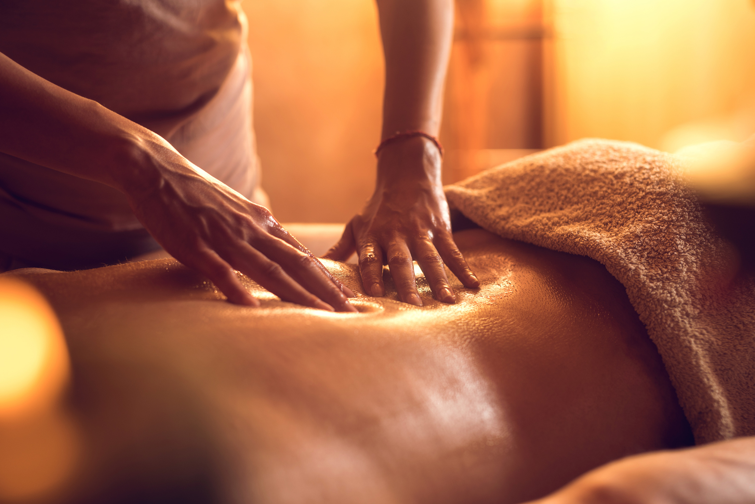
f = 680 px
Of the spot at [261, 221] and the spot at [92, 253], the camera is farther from the spot at [92, 253].
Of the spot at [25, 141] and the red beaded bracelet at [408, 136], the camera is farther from the red beaded bracelet at [408, 136].
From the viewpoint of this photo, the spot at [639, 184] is 0.478 metres away.
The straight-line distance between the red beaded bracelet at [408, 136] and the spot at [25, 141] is 0.317 metres.
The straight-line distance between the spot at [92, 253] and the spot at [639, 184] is 0.495 metres.
